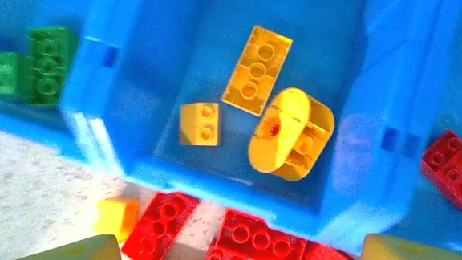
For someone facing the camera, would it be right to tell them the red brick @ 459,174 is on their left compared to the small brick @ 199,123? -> yes
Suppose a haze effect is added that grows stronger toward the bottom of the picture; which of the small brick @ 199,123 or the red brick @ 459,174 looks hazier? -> the red brick
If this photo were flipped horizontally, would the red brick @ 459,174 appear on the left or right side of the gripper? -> left
